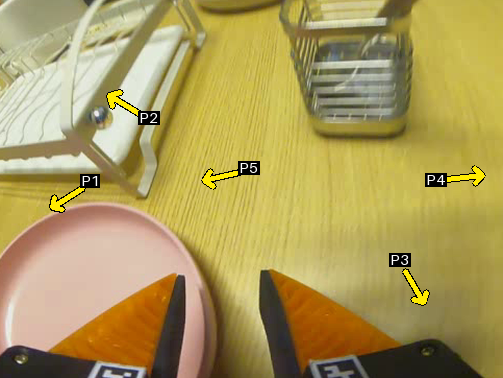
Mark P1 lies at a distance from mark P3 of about 292 mm.
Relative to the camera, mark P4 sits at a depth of 172 mm.
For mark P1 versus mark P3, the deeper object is mark P1.
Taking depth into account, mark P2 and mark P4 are 247 mm apart.
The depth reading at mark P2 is 208 mm.
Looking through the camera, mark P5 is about 237 mm away.
